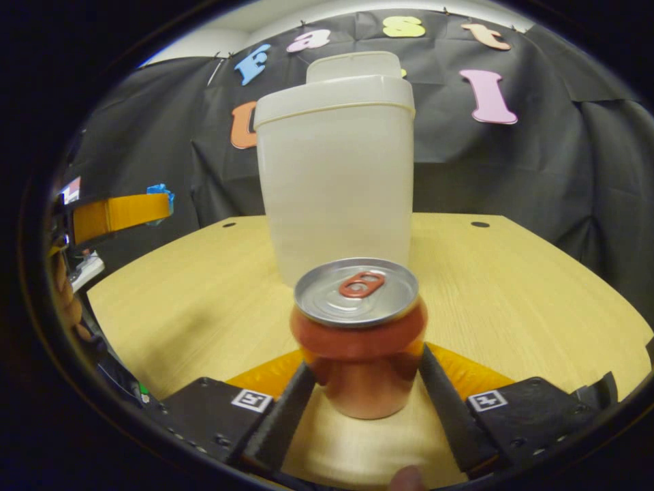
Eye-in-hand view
camera range to the spot at pixel [311, 218] = 261mm
depth reading for the spot at pixel [502, 336] = 142mm
the spot at pixel [455, 241] depth estimate = 409mm
the spot at pixel [372, 103] to the spot at pixel [502, 336] straight line = 310mm
which nearer the spot at pixel [328, 113] vs the spot at pixel [422, 210] = The spot at pixel [328, 113]
range the spot at pixel [259, 348] to the spot at pixel [311, 218] = 175mm
point-to-point distance the spot at pixel [455, 241]–the spot at pixel [328, 113] = 381mm
viewer distance to the spot at pixel [372, 103] = 187mm
